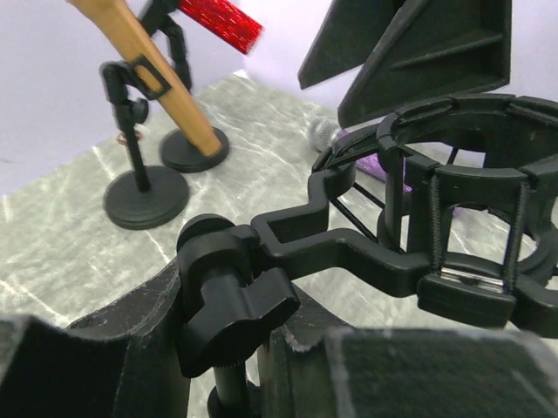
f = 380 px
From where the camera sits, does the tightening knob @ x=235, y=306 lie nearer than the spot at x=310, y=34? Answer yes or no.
Yes.
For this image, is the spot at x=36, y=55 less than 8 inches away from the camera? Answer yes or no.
No.
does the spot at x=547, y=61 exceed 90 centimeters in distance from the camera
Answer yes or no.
No.
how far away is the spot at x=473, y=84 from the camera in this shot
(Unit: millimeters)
200 millimeters.
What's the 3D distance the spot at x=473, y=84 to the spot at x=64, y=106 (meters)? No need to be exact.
0.54 meters.
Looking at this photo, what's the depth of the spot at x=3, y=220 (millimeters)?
472 millimeters.
